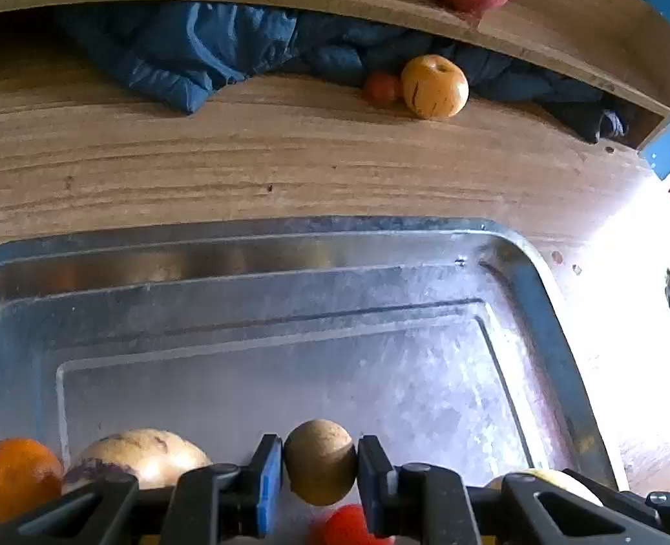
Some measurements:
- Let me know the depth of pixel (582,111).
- about 15.3 inches
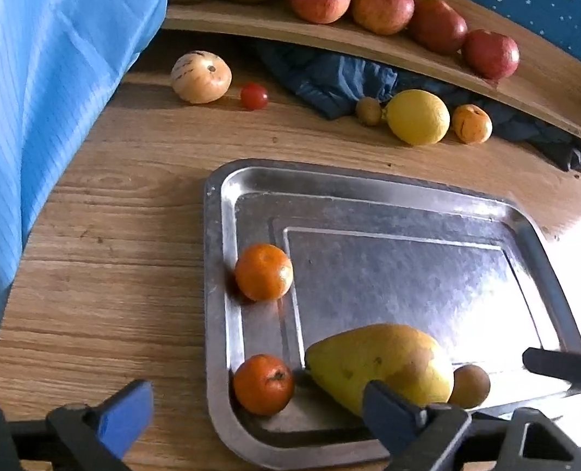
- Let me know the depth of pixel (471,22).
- about 16.8 inches
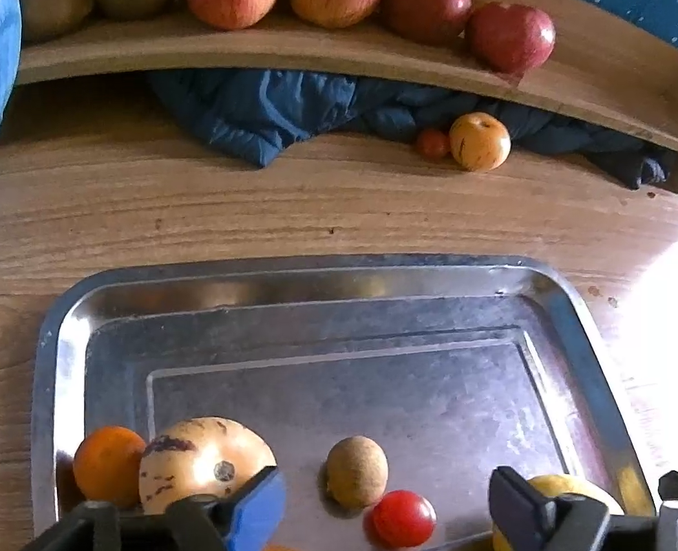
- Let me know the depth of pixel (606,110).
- about 14.1 inches
